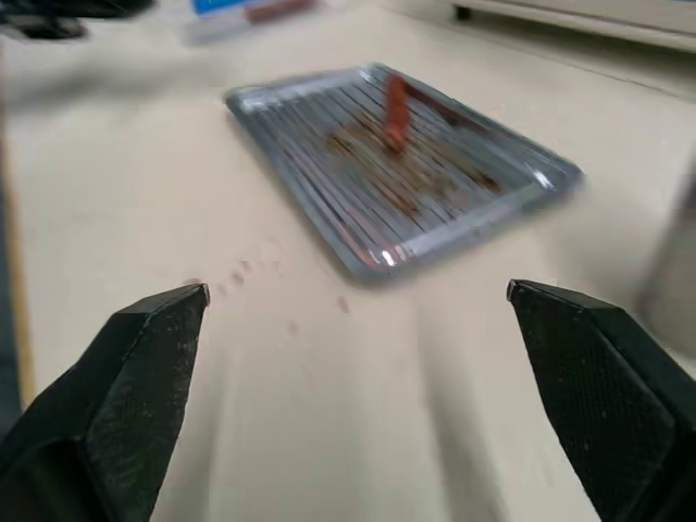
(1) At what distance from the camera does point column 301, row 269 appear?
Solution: around 21.7 centimetres
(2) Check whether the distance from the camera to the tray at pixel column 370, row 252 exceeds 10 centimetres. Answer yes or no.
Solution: yes
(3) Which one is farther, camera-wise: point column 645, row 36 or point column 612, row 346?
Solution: point column 645, row 36
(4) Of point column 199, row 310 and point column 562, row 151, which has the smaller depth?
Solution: point column 199, row 310
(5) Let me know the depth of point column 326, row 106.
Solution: around 33.0 centimetres
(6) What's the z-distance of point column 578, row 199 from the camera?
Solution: around 22.8 centimetres
